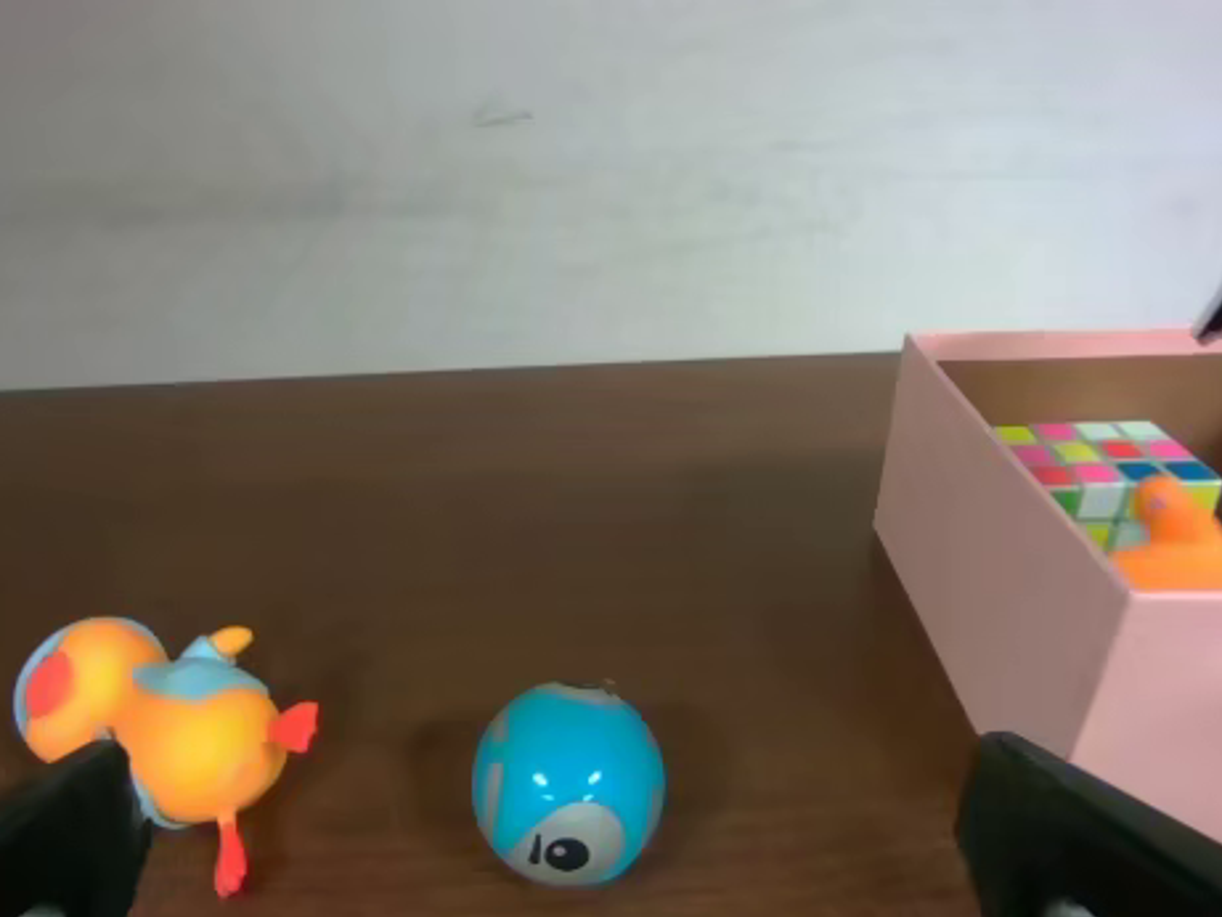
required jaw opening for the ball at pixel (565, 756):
56 millimetres.
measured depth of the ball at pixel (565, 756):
244 millimetres.
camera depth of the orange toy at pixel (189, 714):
273 millimetres.
